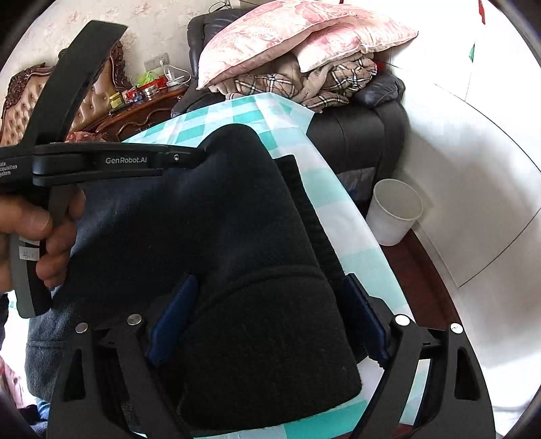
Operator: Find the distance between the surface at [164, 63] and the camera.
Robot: About 0.949m from the camera.
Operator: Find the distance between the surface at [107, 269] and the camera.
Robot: About 0.123m from the camera.
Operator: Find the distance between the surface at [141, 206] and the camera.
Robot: About 0.155m from the camera.
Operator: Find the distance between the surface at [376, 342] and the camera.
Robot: About 0.063m from the camera.
